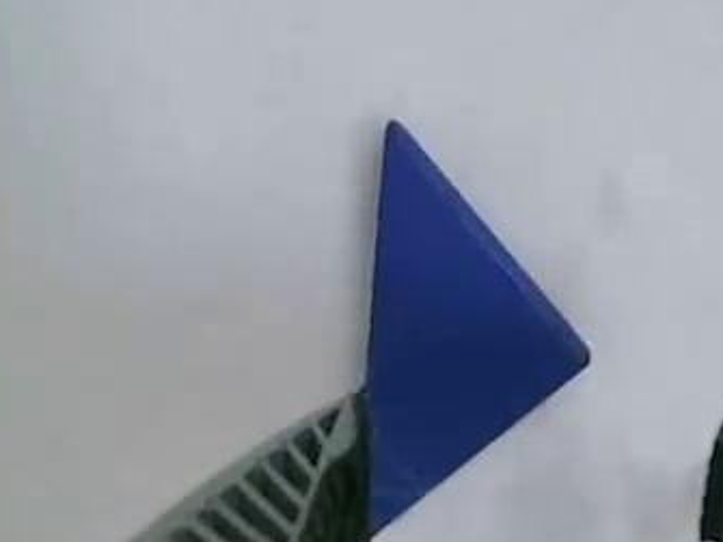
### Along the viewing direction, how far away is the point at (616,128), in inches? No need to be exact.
6 in.

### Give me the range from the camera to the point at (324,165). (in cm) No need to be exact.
16 cm.

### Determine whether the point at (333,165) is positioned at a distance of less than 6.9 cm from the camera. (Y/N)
N.

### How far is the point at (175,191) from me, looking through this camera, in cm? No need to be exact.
16 cm.

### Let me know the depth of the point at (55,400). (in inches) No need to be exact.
7 in.

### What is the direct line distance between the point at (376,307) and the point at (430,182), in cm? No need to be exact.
2 cm.

